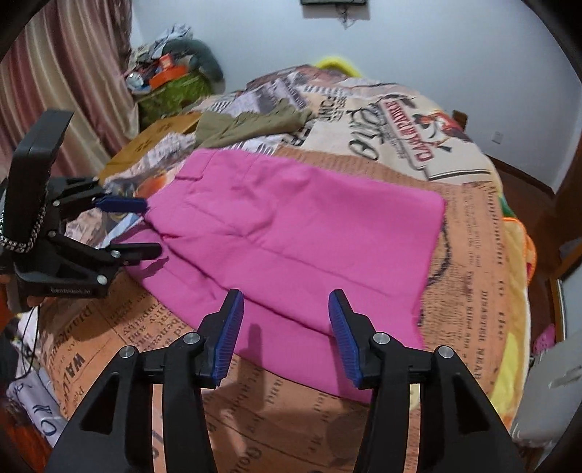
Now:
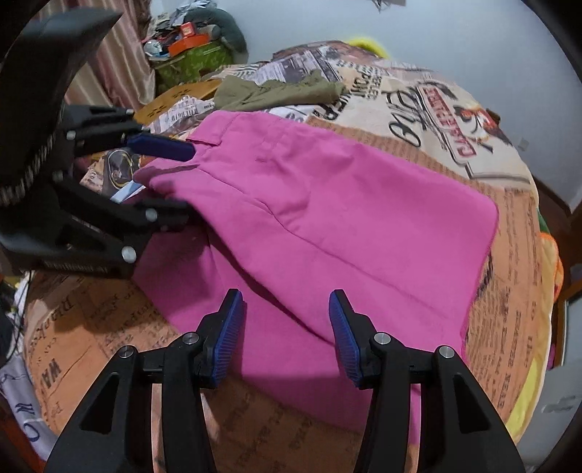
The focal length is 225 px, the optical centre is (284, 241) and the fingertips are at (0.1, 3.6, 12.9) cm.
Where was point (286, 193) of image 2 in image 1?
[254, 215]
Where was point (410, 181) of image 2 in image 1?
[359, 193]
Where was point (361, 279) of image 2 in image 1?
[318, 275]
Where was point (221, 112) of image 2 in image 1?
[201, 150]
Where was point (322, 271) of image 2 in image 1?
[285, 272]
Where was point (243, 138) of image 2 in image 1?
[220, 171]
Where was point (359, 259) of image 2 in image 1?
[316, 260]
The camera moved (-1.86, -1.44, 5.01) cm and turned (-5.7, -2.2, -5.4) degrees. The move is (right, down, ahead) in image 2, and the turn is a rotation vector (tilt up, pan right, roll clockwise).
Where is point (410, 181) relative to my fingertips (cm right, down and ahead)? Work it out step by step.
Match in image 1: (359, 193)
Lens distortion: too large to triangulate
Estimated depth ≈ 17.3 cm
Right of the camera ≈ 11.2 cm
Down from the camera ≈ -5.4 cm
Offset = (right, down, depth) - fingertips = (11.2, -5.4, 17.3) - (0.1, 3.6, 12.9) = (11.1, -9.0, 4.4) cm
If I closed now, would that point be between the fingertips? no
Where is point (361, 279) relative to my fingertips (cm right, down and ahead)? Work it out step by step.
Match in image 1: (318, 275)
Lens distortion: too large to triangulate
Estimated depth ≈ 13.9 cm
Right of the camera ≈ 5.0 cm
Down from the camera ≈ 2.5 cm
Offset = (right, down, depth) - fingertips = (5.0, 2.5, 13.9) - (0.1, 3.6, 12.9) = (4.9, -1.1, 1.0) cm
If I closed now, would that point be between the fingertips? maybe
